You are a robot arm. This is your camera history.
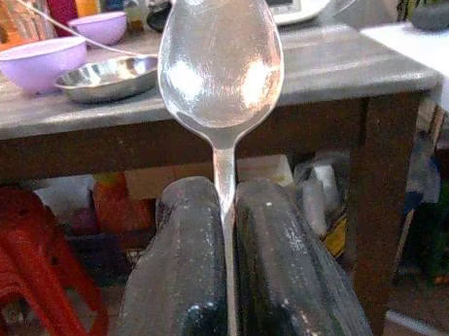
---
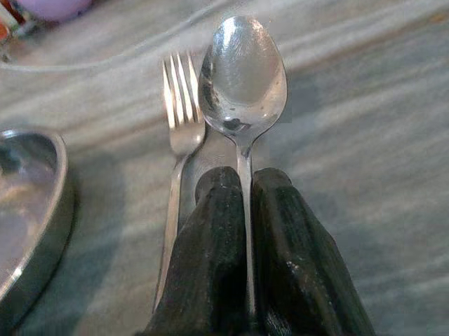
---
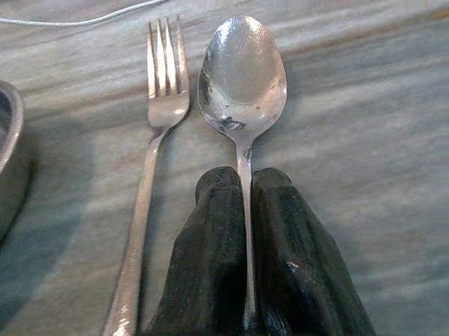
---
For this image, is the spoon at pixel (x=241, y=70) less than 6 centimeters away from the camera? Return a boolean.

False

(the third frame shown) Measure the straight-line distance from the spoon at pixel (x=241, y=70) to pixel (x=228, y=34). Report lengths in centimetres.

1.7 centimeters.

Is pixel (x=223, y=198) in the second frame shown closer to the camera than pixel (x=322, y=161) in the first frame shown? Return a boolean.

True

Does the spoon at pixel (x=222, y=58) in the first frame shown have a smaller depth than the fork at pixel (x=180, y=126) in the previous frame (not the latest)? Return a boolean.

True

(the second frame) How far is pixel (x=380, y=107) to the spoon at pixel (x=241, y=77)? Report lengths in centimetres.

6.1 centimeters.

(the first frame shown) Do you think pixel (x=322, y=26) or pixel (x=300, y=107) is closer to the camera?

Pixel (x=300, y=107).

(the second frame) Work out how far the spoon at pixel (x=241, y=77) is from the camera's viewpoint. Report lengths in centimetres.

12.0 centimeters.

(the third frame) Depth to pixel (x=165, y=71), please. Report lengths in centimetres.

15.0 centimeters.

